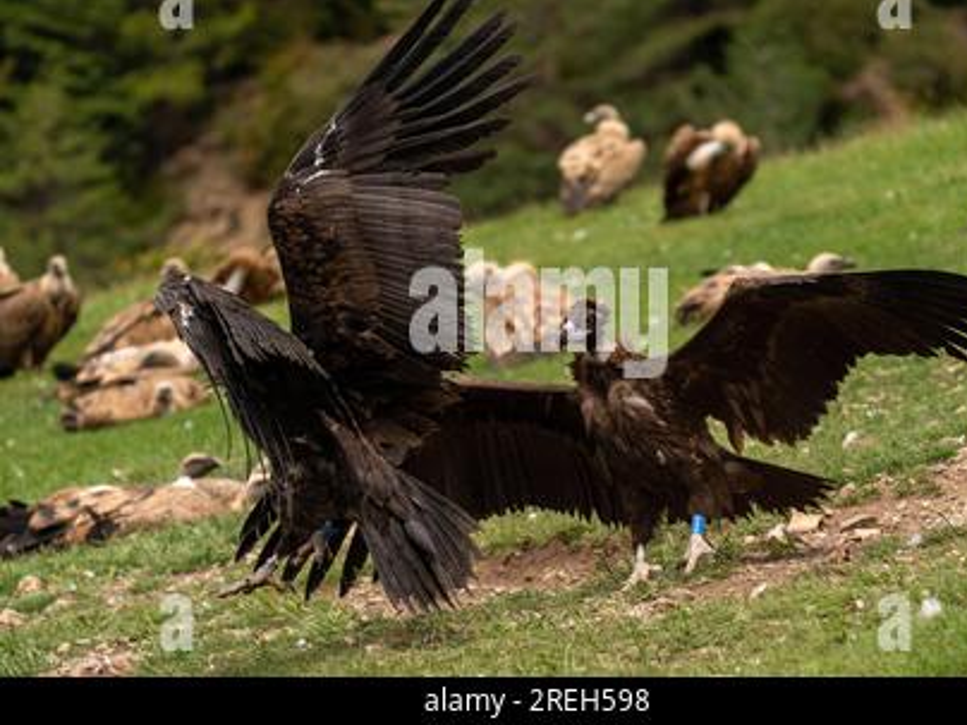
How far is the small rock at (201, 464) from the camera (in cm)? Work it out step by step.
Opposite edges: (180, 468), (221, 463)
Actual size: about 25.7 cm
Apparent size = sqrt((221 - 180)^2 + (468 - 463)^2) = 41 px
Focal length: about 2030 px
Distance = focal length * actual size / apparent size = 2030 * 25.7 / 41 = 1272.5 cm
